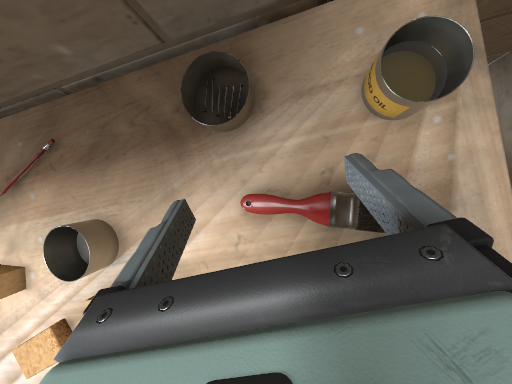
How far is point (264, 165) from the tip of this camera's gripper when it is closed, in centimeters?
18.3

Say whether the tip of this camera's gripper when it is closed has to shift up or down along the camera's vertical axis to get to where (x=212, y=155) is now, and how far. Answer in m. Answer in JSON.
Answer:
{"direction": "up", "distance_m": 0.057}

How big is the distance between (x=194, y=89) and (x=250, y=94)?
102mm

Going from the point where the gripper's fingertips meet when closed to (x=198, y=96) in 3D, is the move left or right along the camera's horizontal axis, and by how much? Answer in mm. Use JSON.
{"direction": "left", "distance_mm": 96}

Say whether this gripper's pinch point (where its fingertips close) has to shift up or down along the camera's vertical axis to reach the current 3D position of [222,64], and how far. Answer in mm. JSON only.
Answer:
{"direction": "up", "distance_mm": 190}

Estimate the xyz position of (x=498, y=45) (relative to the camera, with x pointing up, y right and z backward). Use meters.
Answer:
(0.381, 0.631, -0.569)

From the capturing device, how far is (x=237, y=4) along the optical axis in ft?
0.923

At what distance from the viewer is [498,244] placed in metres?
0.281

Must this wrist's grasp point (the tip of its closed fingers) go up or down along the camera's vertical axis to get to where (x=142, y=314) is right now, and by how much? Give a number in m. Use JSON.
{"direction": "down", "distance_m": 0.036}

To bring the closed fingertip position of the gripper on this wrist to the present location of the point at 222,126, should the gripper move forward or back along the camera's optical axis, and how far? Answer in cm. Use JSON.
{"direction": "forward", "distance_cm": 15.6}

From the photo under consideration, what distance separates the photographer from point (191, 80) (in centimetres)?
32.5

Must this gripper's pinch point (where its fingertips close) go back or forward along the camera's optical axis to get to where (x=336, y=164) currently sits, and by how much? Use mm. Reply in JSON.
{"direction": "forward", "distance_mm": 160}

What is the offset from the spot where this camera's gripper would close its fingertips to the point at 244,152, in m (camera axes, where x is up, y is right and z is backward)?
(0.060, -0.023, -0.184)

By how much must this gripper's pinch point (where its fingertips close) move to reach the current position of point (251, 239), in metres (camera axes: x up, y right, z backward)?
(-0.075, -0.012, -0.189)

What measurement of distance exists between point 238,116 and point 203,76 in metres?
0.104

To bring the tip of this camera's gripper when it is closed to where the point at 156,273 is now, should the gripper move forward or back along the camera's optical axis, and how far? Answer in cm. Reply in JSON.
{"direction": "back", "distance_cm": 4.5}

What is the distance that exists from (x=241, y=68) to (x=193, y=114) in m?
0.097

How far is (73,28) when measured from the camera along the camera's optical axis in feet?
0.877

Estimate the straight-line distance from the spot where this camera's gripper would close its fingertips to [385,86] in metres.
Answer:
0.193

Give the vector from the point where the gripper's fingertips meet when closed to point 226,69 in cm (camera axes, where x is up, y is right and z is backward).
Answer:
(18.6, -5.0, -18.1)
